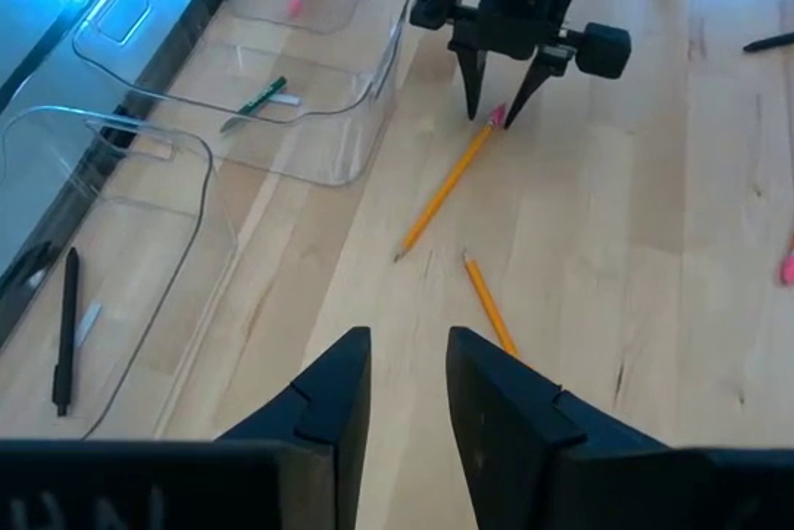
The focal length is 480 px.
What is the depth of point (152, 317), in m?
0.39
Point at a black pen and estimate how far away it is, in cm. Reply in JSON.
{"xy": [71, 281], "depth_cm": 40.0}
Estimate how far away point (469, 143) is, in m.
0.46
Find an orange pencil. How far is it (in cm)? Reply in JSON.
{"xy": [793, 265], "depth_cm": 39.1}
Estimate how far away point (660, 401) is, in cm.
35.1
